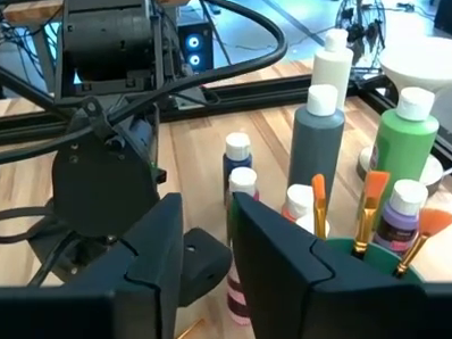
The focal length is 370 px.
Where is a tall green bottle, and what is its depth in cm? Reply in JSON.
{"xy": [409, 124], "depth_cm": 34.4}
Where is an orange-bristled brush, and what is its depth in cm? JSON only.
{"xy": [376, 180], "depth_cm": 24.8}
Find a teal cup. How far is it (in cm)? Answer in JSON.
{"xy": [381, 258], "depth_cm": 25.9}
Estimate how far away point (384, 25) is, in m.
2.352
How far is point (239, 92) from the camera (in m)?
0.686
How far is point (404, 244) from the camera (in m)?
0.348
